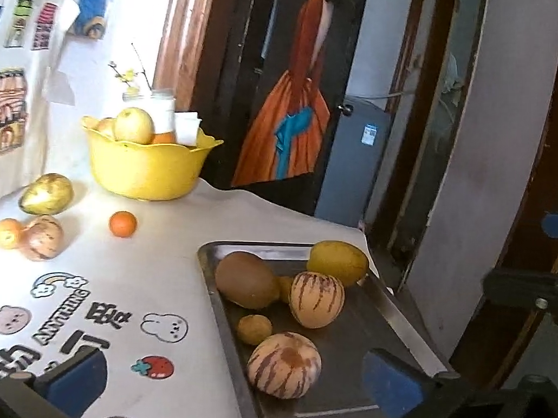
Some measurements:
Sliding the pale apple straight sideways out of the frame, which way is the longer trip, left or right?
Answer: right
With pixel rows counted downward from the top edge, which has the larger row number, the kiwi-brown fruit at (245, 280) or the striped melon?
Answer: the striped melon
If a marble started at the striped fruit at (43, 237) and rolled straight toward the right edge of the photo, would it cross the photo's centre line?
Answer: yes
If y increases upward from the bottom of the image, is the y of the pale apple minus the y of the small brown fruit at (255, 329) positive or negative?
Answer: positive
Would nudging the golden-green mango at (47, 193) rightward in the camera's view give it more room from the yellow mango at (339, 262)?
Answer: no
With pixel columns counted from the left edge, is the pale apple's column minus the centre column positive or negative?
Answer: negative
